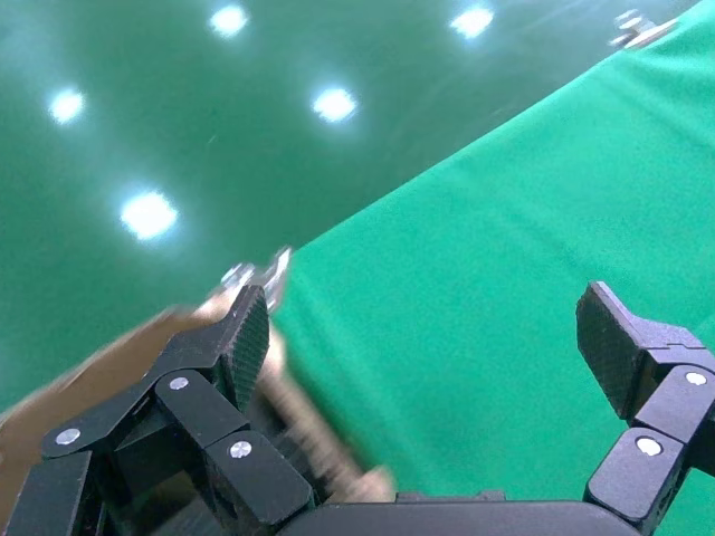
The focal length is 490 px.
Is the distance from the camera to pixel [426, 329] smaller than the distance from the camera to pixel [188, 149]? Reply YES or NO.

YES

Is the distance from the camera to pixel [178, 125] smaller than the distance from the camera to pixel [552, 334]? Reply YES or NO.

NO

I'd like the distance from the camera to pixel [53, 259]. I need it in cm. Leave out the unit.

57.1

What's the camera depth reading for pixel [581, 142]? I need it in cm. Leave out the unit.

58.0

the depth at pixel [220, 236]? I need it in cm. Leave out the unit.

56.6

